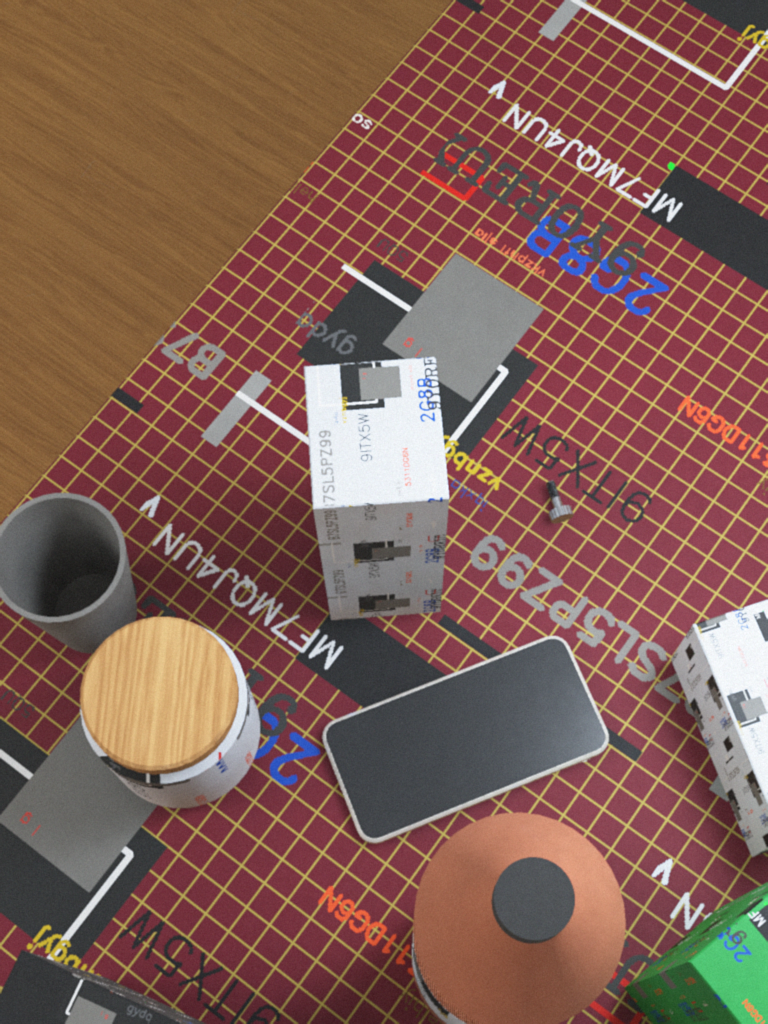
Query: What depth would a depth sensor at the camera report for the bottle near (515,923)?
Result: 22.4 in
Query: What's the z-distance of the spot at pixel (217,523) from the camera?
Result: 37.6 in
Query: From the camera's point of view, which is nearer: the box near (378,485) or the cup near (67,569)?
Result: the box
